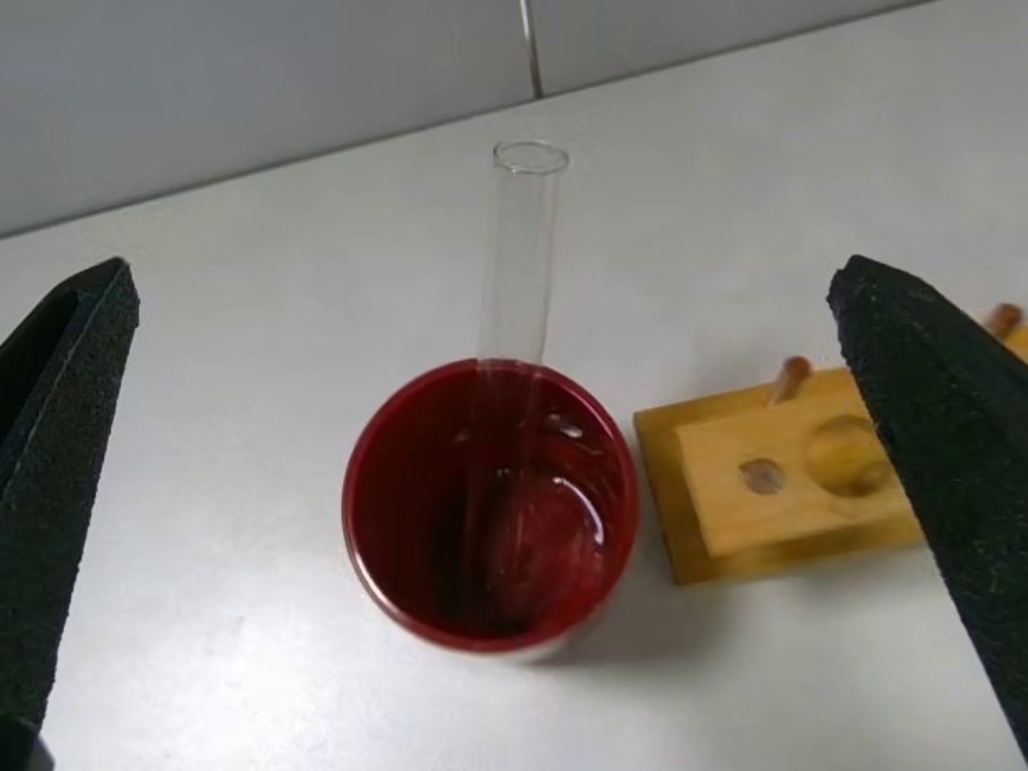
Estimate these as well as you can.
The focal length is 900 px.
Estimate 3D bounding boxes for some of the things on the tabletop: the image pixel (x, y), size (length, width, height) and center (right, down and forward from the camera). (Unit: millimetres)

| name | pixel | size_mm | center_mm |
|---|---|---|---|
| red cup | [563, 541] | [82, 78, 88] | [-2, 46, 298] |

